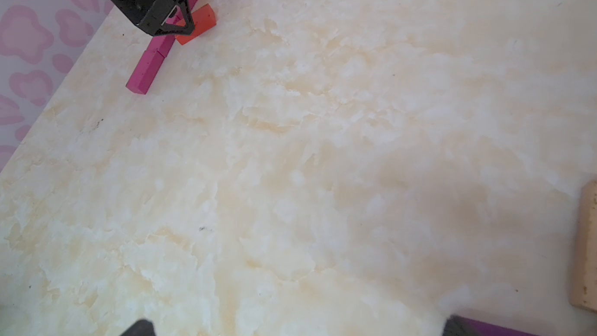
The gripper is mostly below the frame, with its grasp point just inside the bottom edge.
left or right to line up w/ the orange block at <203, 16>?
left
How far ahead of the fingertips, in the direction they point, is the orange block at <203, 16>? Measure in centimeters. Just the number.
39.0
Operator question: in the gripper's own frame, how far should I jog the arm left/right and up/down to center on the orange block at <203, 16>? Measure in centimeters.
left: 13.0 and up: 8.5
